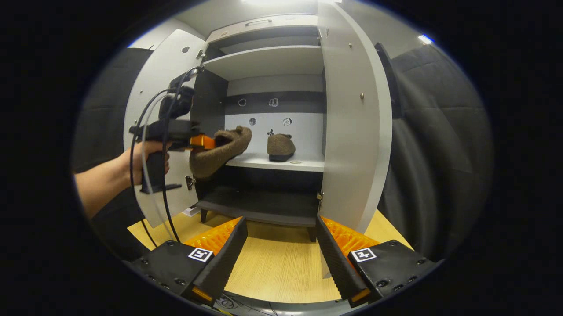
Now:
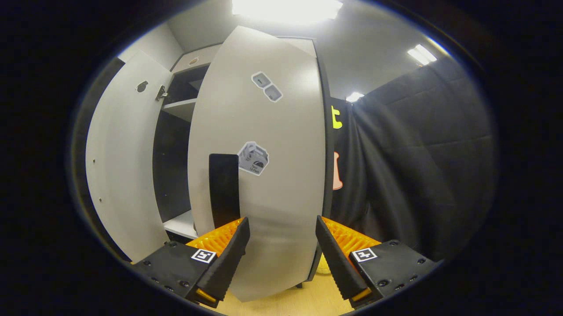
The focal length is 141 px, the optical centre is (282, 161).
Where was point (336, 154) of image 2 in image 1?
hidden
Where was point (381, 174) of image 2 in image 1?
[401, 135]
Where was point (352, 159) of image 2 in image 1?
hidden
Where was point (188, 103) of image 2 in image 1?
[226, 58]
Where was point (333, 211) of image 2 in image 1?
hidden
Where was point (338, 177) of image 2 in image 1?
hidden
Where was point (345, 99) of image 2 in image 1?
hidden
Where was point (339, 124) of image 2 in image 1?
hidden
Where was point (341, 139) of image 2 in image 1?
hidden
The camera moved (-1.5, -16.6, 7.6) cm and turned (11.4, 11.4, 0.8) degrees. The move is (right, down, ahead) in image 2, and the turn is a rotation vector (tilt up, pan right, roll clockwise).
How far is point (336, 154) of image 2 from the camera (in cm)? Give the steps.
In image 1: hidden, so can't triangulate
Depth: about 106.2 cm
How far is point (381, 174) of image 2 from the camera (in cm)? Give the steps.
In image 1: (401, 135)
Lens distortion: too large to triangulate
Depth: about 82.7 cm
